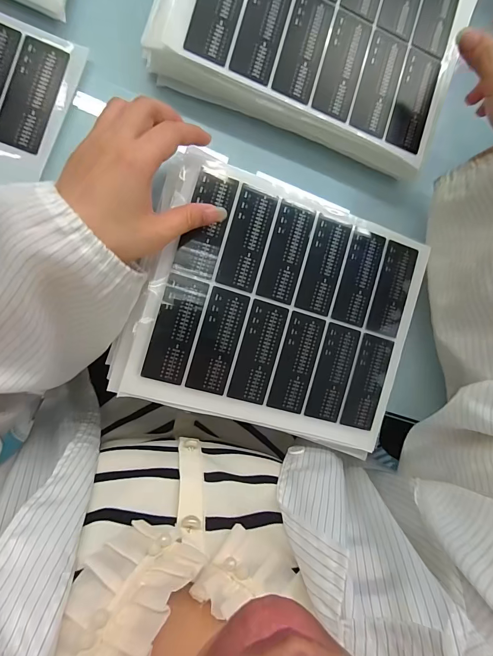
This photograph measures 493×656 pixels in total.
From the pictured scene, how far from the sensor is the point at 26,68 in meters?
0.27

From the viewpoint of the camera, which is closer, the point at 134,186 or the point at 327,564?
the point at 327,564

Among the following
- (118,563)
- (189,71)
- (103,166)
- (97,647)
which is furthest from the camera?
(189,71)

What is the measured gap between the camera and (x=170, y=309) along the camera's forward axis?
278 millimetres

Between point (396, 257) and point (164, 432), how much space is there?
31.2 cm

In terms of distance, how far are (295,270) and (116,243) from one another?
0.520 feet

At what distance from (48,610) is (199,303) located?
0.697 ft

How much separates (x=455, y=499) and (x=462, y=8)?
0.45 m

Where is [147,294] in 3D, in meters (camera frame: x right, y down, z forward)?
(-0.084, -0.029, 0.274)

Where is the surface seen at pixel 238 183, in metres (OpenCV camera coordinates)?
(-0.007, -0.130, 0.288)

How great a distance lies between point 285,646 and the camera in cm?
7.4

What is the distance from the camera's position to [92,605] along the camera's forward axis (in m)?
0.17

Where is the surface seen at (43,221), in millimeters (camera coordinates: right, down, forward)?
(-123, -65, 195)

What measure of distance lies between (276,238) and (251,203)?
0.130ft

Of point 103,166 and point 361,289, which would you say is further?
point 361,289

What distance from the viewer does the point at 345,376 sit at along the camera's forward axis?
0.31 meters

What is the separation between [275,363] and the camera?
0.30 meters

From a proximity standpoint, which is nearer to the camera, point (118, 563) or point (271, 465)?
point (118, 563)

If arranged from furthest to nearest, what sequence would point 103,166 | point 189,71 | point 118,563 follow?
1. point 189,71
2. point 103,166
3. point 118,563

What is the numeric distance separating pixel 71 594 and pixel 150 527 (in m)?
0.05

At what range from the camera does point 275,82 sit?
0.911ft

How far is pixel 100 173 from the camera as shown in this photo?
0.21 m

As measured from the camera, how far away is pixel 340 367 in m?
0.31
